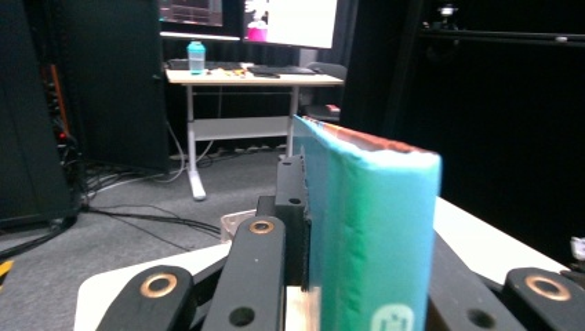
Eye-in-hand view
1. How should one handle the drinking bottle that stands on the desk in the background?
It should be grasped firmly around its body and kept upright in case it contains liquid.
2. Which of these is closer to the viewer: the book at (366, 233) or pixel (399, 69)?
book at (366, 233)
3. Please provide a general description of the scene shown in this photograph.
The photograph shows an indoor workspace with dark surroundings, in which black gripper parts and an object held between them occupy the foreground. Behind them stands a desk with several items on it and screens above it. Loose cables run along the floor to the left.
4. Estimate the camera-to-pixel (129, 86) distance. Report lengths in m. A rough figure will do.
1.7
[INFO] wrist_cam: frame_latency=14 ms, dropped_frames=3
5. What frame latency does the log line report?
14 ms
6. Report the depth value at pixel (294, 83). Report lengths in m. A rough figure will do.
1.8
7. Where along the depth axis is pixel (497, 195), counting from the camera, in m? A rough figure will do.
1.4
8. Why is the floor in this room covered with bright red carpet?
The floor is grey, not red.
